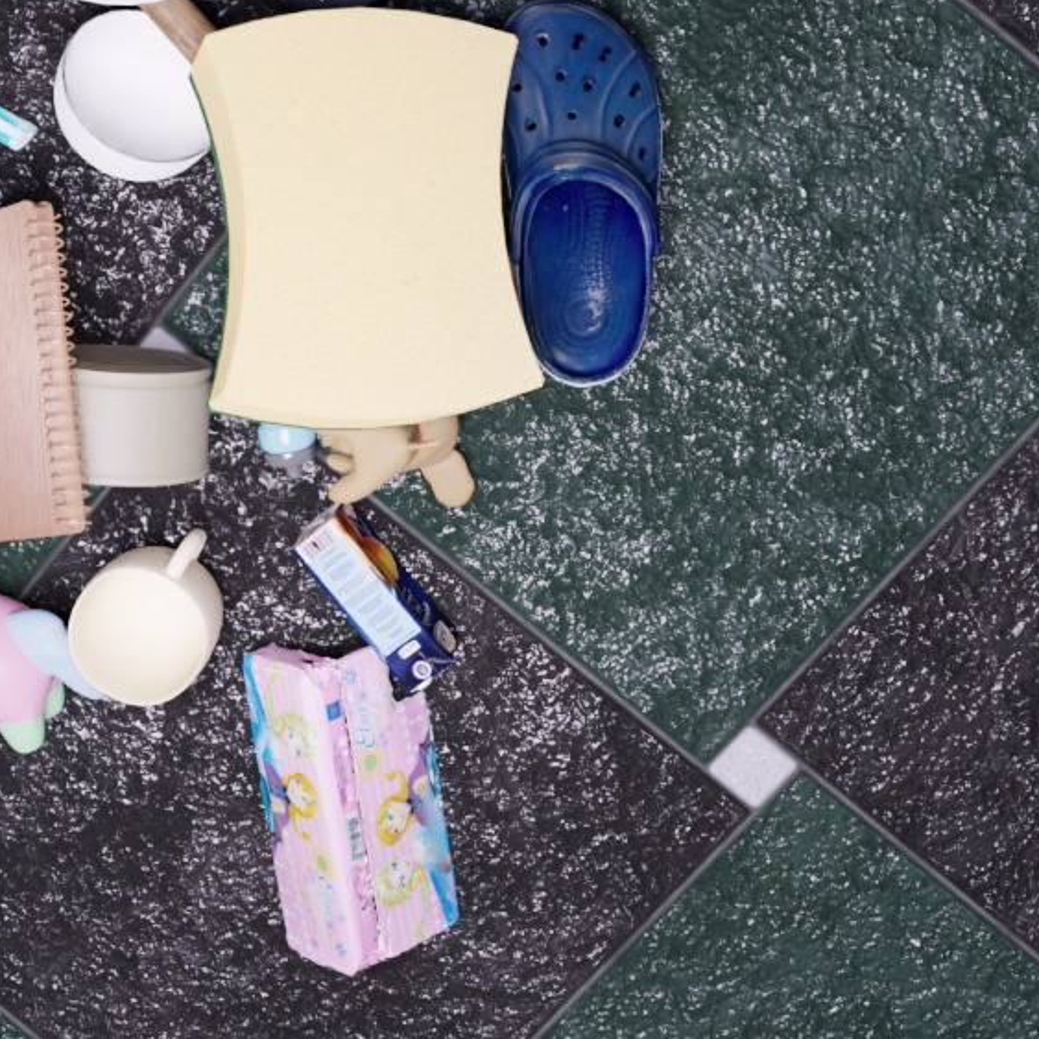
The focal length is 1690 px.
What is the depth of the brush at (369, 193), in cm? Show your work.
Edges: (366, 6), (366, 429)
Actual size across the view ≈ 26.1 cm
Size in the image = 429 − 6 = 423 px
Distance = focal length × actual size ÷ size in the image = 1690 × 26.1 ÷ 423 = 104.3 cm
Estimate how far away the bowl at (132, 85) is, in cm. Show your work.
Edges: (131, 10), (131, 181)
Actual size across the view ≈ 11.3 cm
Size in the image = 181 − 10 = 171 px
Distance = focal length × actual size ÷ size in the image = 1690 × 11.3 ÷ 171 = 111.7 cm
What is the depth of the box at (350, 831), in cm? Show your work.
Edges: (300, 650), (348, 976)
Actual size across the view ≈ 23.6 cm
Size in the image = √((348 − 300)² + (976 − 650)²) = 330 px
Distance = focal length × actual size ÷ size in the image = 1690 × 23.6 ÷ 330 = 120.9 cm
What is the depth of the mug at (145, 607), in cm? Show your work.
Edges: (145, 546), (145, 708)
Actual size across the view ≈ 11.2 cm
Size in the image = 708 − 546 = 162 px
Distance = focal length × actual size ÷ size in the image = 1690 × 11.2 ÷ 162 = 116.8 cm
